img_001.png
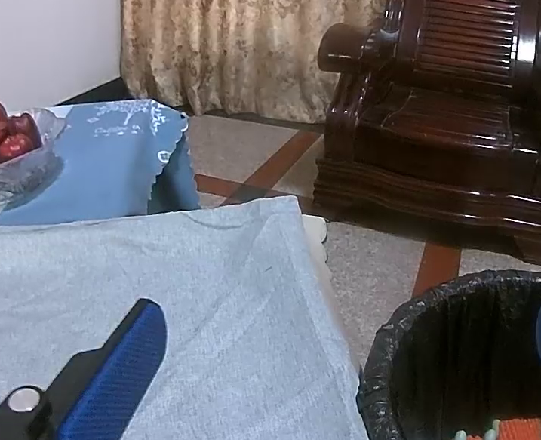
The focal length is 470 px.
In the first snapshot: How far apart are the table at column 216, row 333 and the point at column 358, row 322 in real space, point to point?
75 centimeters
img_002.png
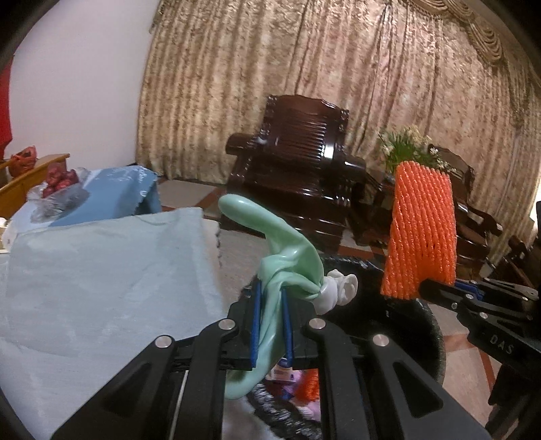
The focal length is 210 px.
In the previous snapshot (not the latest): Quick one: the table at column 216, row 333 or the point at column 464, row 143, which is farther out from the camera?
the point at column 464, row 143
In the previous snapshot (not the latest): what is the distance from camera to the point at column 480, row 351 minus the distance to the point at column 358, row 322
-65 centimeters
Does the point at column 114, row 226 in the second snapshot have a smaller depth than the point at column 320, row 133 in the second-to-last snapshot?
yes
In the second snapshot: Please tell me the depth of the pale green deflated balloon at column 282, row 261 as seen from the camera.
12 centimeters
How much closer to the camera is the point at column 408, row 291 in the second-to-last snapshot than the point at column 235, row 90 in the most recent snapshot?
41 centimeters
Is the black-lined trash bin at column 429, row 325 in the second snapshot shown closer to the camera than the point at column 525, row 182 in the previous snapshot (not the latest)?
yes
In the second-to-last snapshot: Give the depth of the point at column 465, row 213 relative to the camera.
130 centimeters
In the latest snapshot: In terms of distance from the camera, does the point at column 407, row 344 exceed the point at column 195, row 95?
no
